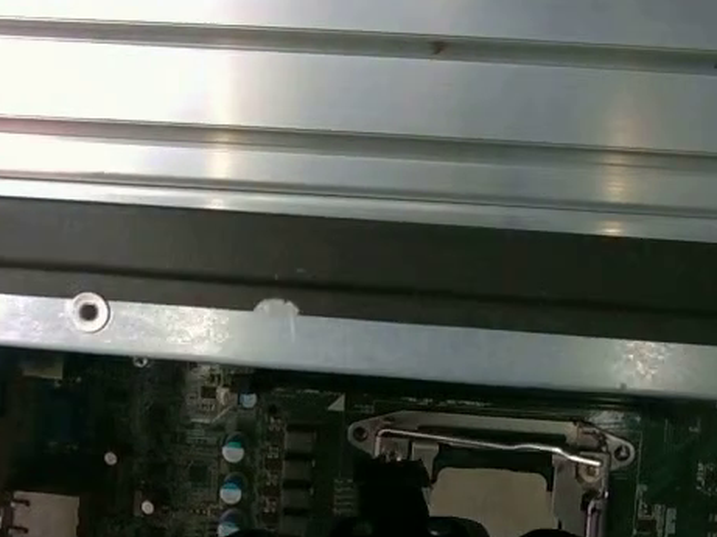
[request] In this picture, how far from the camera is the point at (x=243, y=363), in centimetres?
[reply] 7.6
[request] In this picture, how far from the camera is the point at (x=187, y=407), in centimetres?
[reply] 23.1
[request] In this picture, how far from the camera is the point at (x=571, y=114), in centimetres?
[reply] 24.3
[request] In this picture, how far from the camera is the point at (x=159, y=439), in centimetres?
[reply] 23.2
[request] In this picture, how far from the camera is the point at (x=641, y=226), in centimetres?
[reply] 24.3
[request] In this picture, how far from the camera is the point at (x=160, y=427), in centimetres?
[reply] 23.2
